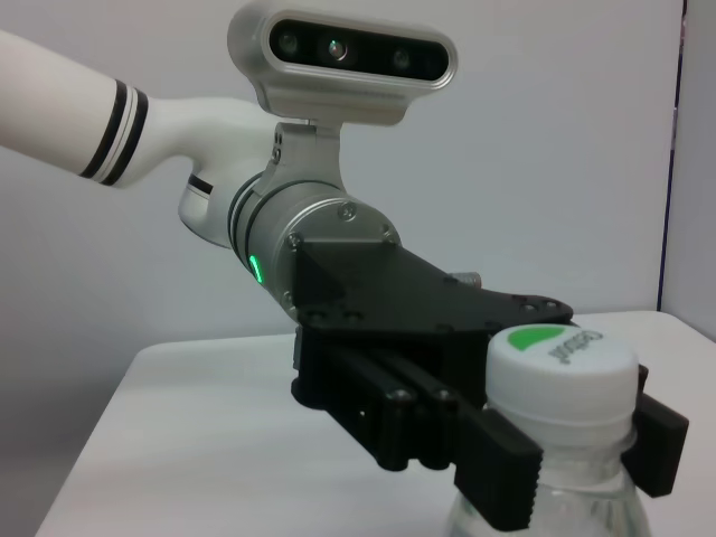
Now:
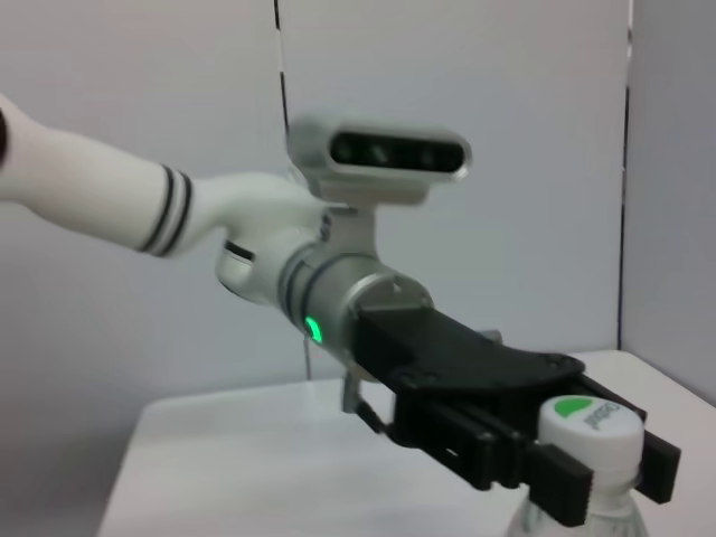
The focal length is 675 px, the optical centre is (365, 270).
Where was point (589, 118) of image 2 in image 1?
[637, 48]
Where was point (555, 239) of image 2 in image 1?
[591, 188]
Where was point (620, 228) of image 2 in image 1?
[666, 177]
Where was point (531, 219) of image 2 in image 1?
[566, 164]
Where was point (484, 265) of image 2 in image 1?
[510, 214]
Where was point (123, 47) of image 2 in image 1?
out of view
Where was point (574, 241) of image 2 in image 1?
[613, 190]
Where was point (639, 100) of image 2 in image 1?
[696, 28]
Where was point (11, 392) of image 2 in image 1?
[1, 331]
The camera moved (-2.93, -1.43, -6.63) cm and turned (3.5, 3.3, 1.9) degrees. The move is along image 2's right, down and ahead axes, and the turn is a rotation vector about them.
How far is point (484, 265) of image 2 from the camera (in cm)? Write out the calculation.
Match in image 1: (510, 214)
Lens distortion: small
With the camera's turn undone = (510, 214) rotated by (-3.5, -3.3, -1.9) degrees = (468, 252)
Parallax in x = 468 - 484 = -16 px
Pixels from centre = 468 - 365 = 103 px
Depth = (focal length * move right - pixels from centre * move ahead) / parallax = (675 * (-2.93) - 103 * (-6.63)) / (-16) = (-1977.75 - (-682.89)) / (-16) = -1294.86 / (-16) = 80.9 cm
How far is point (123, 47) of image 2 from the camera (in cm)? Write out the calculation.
Match in image 1: out of view, so can't triangulate
Depth by eye: about 69.5 cm
